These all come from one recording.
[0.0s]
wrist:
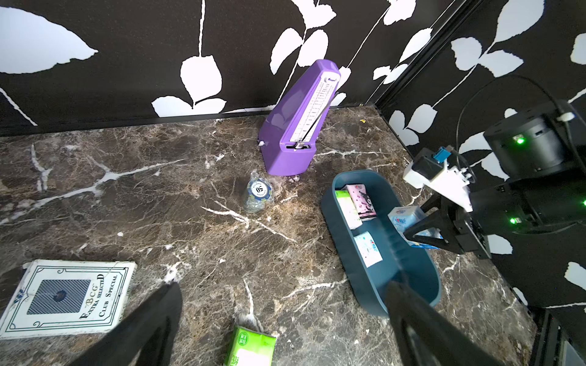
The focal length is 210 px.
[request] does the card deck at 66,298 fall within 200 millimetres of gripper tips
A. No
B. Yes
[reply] A.
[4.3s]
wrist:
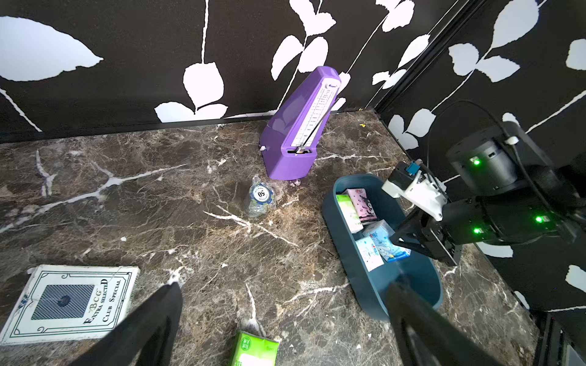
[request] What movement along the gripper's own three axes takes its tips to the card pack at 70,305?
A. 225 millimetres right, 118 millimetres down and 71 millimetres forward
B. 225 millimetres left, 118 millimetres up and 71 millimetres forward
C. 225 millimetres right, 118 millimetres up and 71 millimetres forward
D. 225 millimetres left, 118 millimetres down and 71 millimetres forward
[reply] D.
